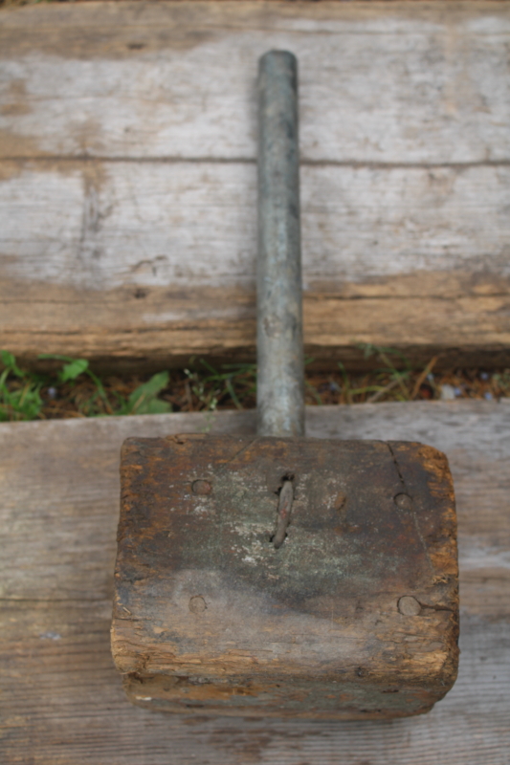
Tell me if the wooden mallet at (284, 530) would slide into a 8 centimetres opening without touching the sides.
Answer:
no
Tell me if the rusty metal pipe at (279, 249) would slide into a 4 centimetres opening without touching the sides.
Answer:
yes
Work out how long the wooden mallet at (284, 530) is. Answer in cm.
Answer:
Best guess, 37.1 centimetres.
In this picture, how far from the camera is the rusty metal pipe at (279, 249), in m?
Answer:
Around 0.516 metres.
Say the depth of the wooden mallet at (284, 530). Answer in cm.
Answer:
Looks like 42.1 centimetres.
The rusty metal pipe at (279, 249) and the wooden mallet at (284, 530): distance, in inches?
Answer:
It comes to 7.8 inches.
